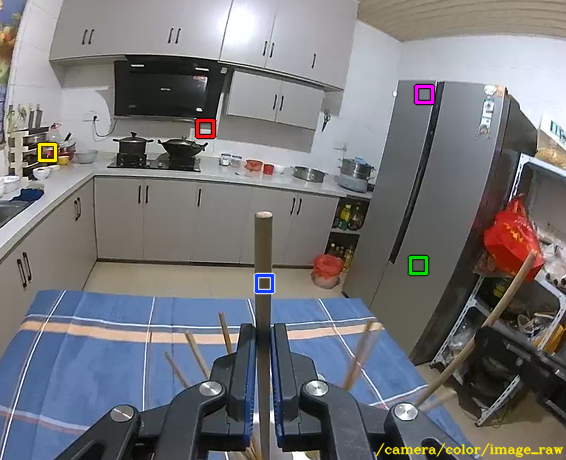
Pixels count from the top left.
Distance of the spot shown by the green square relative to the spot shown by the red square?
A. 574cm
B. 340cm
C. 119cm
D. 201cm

D

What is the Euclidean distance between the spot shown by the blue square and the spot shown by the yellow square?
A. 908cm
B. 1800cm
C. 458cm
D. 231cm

D

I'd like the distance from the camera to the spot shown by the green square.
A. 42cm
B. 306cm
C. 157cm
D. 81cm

C

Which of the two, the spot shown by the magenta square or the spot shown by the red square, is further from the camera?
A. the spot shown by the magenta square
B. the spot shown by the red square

B

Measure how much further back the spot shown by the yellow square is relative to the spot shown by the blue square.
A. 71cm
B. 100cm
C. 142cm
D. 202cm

C

